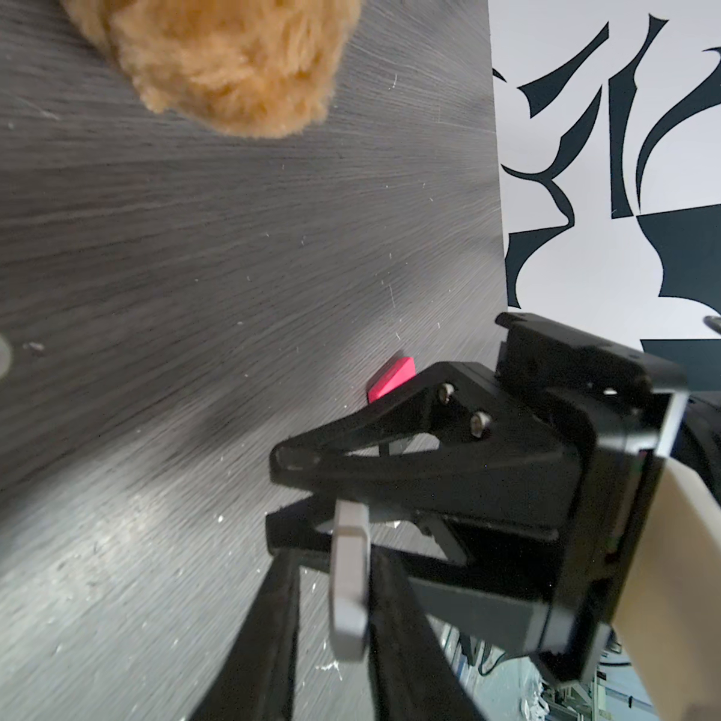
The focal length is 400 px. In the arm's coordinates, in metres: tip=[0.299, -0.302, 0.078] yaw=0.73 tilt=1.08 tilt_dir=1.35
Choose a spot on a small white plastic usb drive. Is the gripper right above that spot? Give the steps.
Small white plastic usb drive: at (348, 581)
Spot straight below the gripper: (166, 523)
Error right in the picture: about -0.009 m (measured in the arm's xy plane; from this camera angle, the point appears right of the landing spot)
Error up in the picture: about 0.004 m
Picture right, in the arm's axes = (cos(yaw), sin(yaw)) = (cos(0.73), sin(0.73)) = (0.745, 0.667)
Picture up, in the arm's axes = (-sin(yaw), cos(yaw)) = (-0.667, 0.745)
Move = error right * picture right + error up * picture up = -0.009 * (0.745, 0.667) + 0.004 * (-0.667, 0.745) = (-0.009, -0.003) m
New position = tip + move = (0.299, -0.302) + (-0.009, -0.003) = (0.290, -0.305) m
Distance to move = sqrt((-0.009)^2 + (-0.003)^2) = 0.009 m
Lined up (within 0.02 m)? 0.009 < 0.02, so yes
